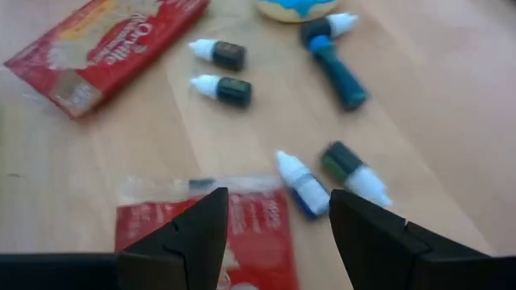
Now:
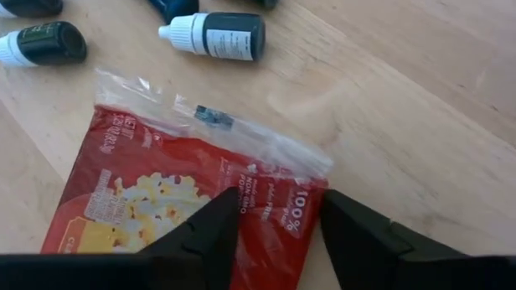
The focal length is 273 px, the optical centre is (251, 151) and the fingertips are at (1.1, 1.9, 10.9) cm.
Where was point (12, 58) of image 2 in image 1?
[208, 91]
